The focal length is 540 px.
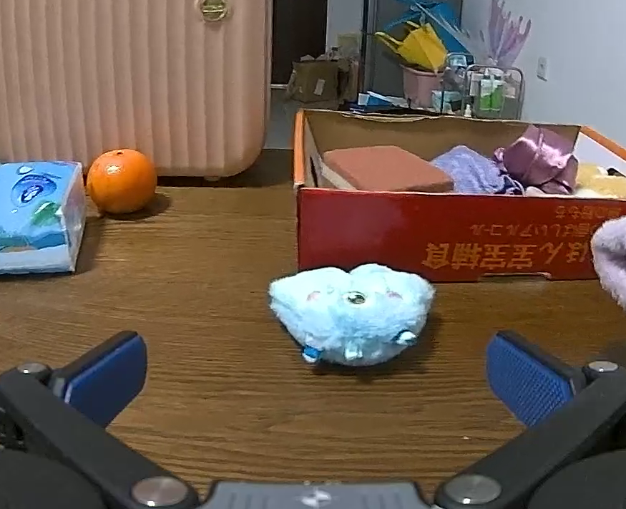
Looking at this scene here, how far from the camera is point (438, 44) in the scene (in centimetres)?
241.8

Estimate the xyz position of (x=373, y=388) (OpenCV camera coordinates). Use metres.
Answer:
(0.032, 0.071, 0.278)

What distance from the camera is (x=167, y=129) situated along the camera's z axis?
1.595ft

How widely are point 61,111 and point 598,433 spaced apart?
522 mm

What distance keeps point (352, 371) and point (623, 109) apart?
4.356 ft

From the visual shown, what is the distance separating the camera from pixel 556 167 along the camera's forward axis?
1.299 feet

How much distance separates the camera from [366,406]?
0.27 meters

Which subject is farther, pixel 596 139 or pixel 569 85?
pixel 569 85

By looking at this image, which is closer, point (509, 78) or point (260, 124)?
point (260, 124)

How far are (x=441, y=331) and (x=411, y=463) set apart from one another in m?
0.11

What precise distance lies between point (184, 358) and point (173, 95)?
0.908 feet

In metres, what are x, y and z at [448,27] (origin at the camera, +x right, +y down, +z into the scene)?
(0.601, -0.988, 2.153)

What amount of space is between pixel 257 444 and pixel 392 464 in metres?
0.06

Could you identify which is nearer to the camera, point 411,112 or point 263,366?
point 263,366

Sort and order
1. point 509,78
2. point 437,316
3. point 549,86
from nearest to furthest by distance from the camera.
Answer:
point 437,316, point 549,86, point 509,78

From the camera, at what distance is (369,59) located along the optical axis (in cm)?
292.0

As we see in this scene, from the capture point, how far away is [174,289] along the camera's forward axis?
14.02 inches

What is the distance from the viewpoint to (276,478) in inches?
8.79

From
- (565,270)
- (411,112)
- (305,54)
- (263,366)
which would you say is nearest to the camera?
(263,366)

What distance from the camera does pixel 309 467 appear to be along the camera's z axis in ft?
0.76

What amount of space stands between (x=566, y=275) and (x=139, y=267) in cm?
31.8

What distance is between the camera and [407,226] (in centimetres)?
34.8

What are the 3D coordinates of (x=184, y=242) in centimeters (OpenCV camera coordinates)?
(-10.2, -0.9, 41.8)
